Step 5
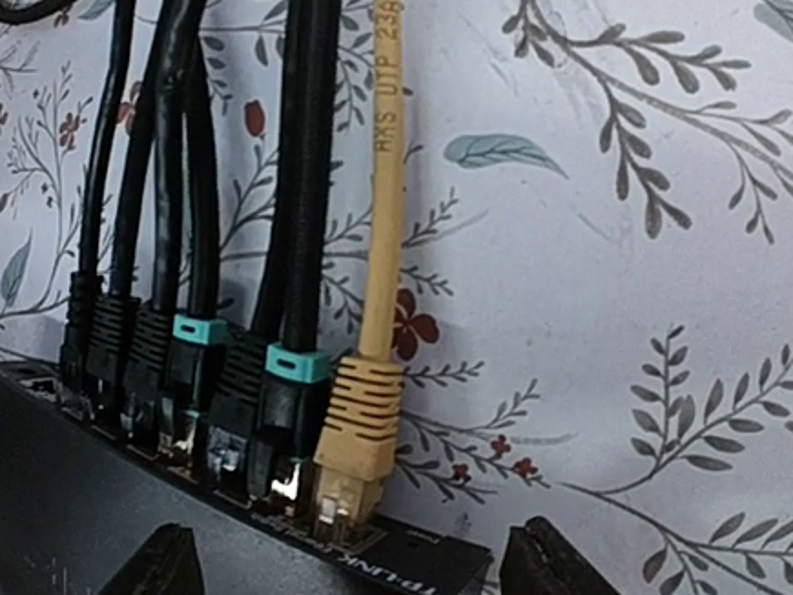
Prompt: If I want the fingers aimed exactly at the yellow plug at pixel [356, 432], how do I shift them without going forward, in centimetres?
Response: right 0.1 centimeters / up 0.7 centimeters

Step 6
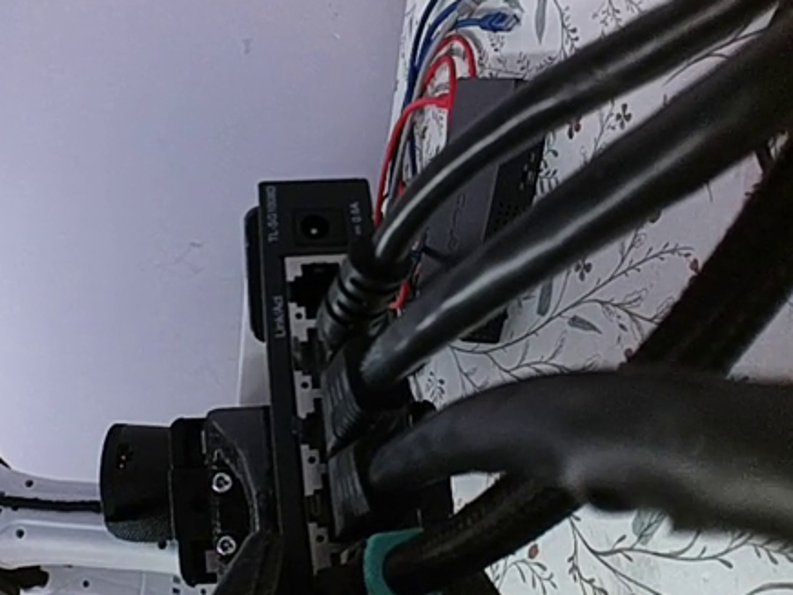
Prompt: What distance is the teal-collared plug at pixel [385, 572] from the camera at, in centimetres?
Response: about 6.6 centimeters

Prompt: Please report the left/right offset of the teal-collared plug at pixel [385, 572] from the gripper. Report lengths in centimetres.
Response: right 0.3 centimeters

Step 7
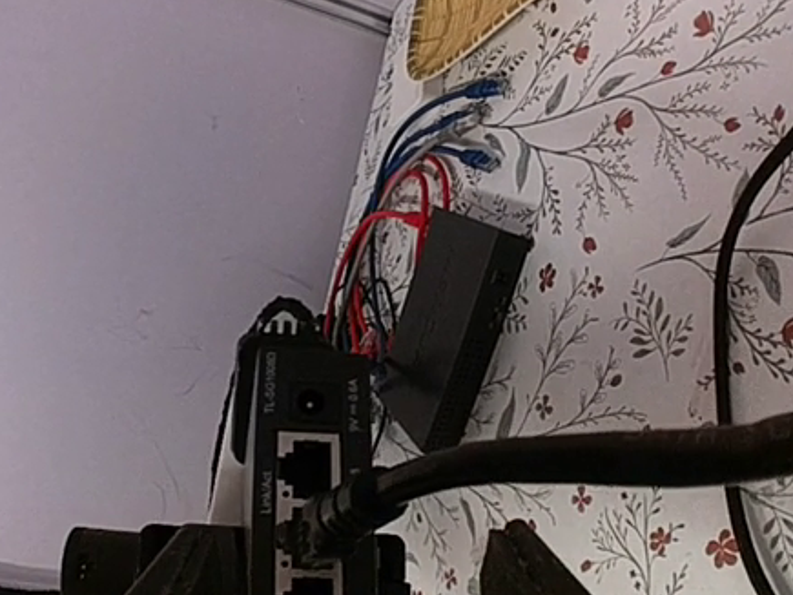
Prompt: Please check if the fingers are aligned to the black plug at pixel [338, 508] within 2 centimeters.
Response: yep

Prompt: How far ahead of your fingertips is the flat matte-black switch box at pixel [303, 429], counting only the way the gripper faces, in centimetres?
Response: about 3.4 centimeters

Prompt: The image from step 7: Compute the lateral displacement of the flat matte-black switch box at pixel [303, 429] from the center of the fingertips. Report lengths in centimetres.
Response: left 1.0 centimeters

